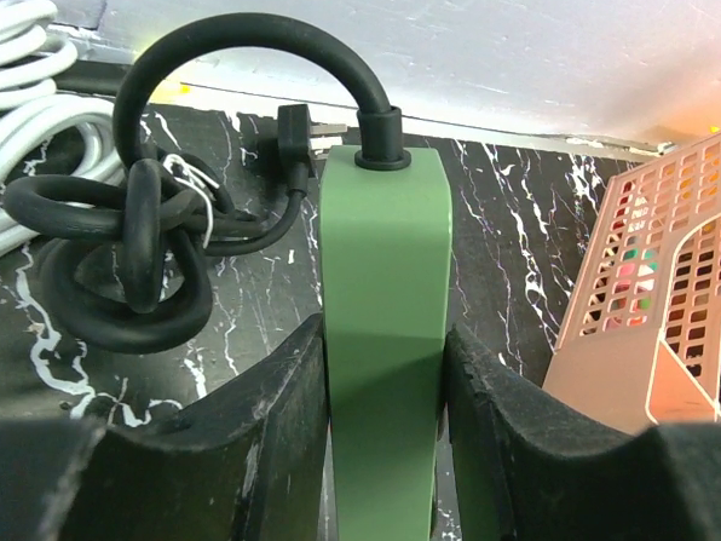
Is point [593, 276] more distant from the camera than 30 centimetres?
yes
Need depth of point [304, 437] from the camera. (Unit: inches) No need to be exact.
4 inches.
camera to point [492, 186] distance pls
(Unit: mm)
It's about 435 millimetres away.
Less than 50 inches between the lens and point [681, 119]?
yes
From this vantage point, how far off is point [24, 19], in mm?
Roughly 228 millimetres from the viewpoint.
